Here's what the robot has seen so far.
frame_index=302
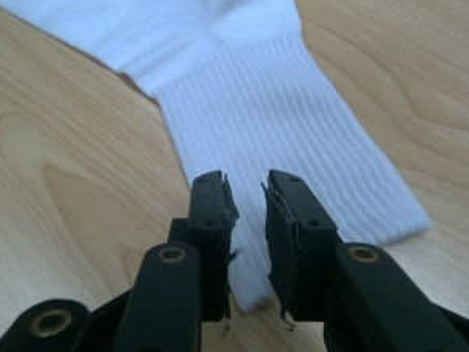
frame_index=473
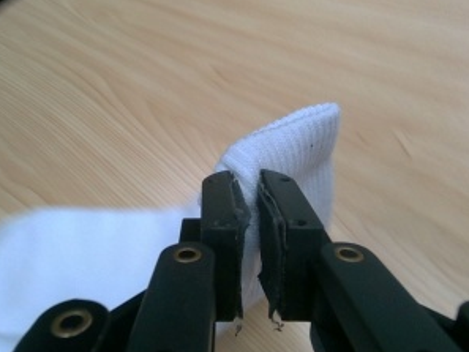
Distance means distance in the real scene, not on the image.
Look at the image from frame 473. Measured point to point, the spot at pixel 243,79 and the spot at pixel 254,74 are 0.9 cm apart.
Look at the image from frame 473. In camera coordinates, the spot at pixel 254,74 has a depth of 26.3 cm.
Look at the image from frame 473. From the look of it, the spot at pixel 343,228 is 18.9 cm from the camera.
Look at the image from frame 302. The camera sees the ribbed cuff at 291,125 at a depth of 14.4 cm.
